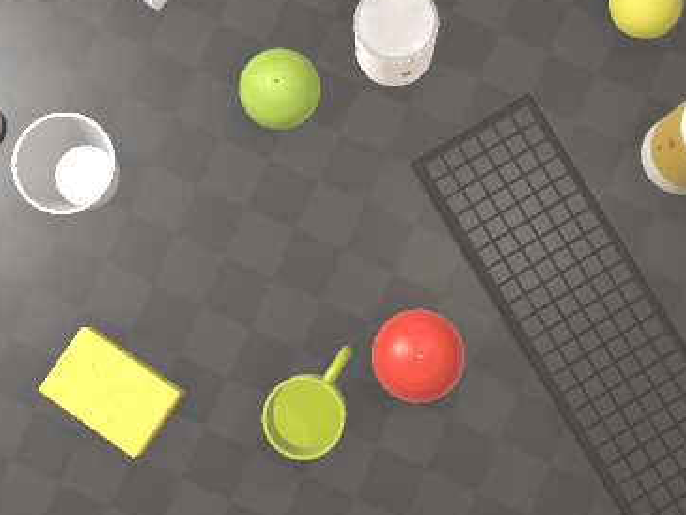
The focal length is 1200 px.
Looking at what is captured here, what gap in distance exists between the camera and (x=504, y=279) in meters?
1.115

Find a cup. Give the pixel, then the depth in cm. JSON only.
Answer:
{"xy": [64, 164], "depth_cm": 114.6}

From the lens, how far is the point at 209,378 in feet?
3.718

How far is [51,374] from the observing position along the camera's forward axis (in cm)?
109.8

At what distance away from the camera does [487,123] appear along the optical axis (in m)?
1.128

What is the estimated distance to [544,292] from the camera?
1.113m

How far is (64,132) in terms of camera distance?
1.105 metres

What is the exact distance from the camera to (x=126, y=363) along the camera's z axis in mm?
1097

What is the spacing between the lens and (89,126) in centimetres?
108.0
